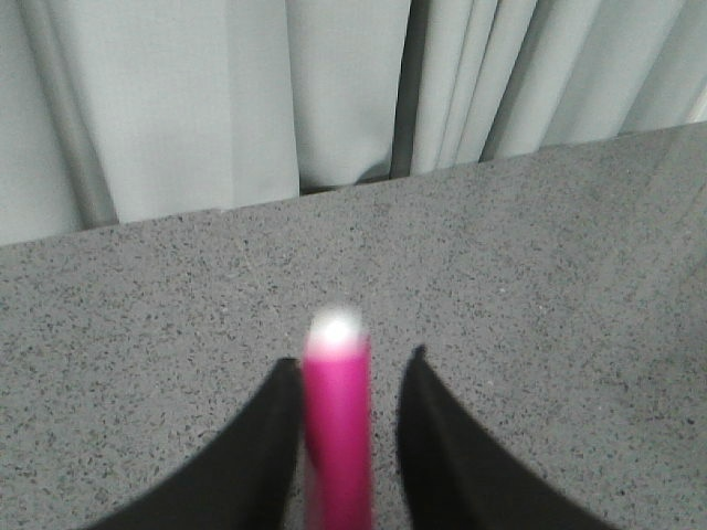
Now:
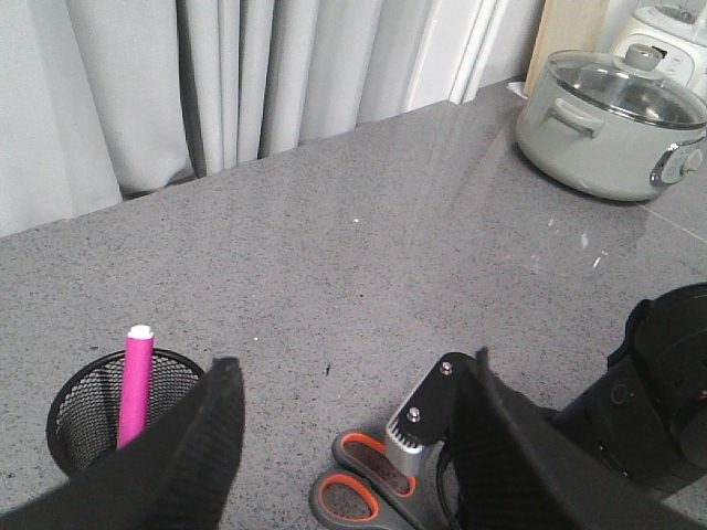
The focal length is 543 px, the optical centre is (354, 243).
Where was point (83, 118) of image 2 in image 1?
[267, 55]
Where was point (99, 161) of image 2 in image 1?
[279, 129]
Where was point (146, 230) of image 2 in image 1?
[326, 240]
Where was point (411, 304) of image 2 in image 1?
out of view
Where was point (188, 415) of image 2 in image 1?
on the gripper
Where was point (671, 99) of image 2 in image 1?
out of view
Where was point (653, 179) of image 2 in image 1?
out of view
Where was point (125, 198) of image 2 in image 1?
[303, 192]
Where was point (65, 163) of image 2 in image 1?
[232, 124]
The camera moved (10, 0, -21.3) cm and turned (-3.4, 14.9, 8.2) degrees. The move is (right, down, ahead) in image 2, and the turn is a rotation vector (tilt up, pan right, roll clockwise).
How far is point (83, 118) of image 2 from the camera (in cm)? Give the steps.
Same point in image 1: (267, 55)
Lens distortion: small
Corrected for the turn = (267, 55) rotated by (3.4, -14.9, -8.2) degrees = (76, 26)
Disparity in y = 26 − 118 = -92 px
Pixels from centre = 26 − 243 = -217 px
Depth = (focal length × move down − pixels from centre × move ahead) ÷ disparity = (543 × 0 − (-217) × (-21.3)) ÷ (-92) = (0 − 4622.1) ÷ (-92) = -4622.1 ÷ (-92) = 50.2 cm
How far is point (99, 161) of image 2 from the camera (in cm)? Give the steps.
Same point in image 1: (279, 129)
Lens distortion: small
Corrected for the turn = (279, 129) rotated by (3.4, -14.9, -8.2) degrees = (104, 108)
Disparity in y = 108 − 161 = -53 px
Pixels from centre = 108 − 243 = -135 px
Depth = (focal length × move down − pixels from centre × move ahead) ÷ disparity = (543 × 0 − (-135) × (-21.3)) ÷ (-53) = (0 − 2875.5) ÷ (-53) = -2875.5 ÷ (-53) = 54.3 cm
